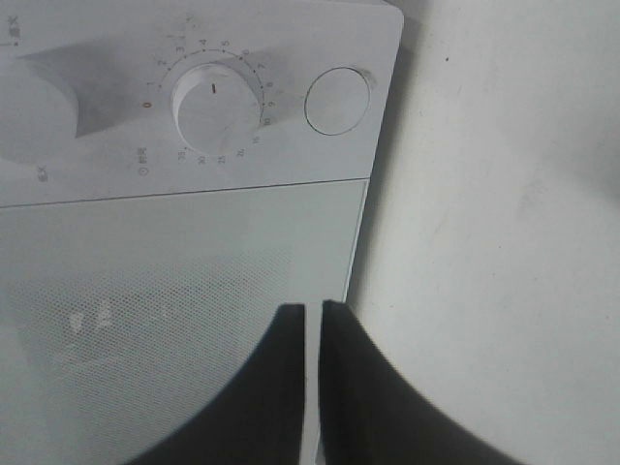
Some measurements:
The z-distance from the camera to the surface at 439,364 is 10.3 inches.
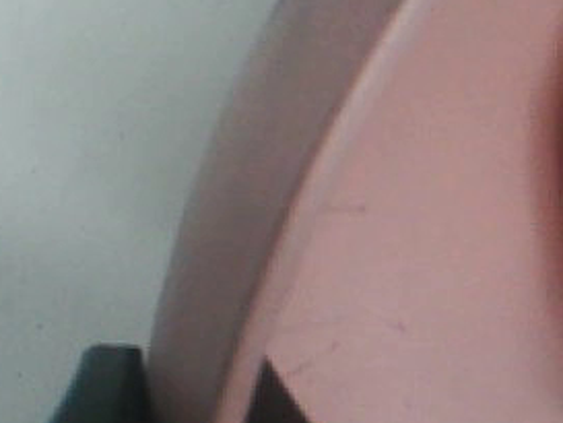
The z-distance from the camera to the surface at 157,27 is 9.9 inches.
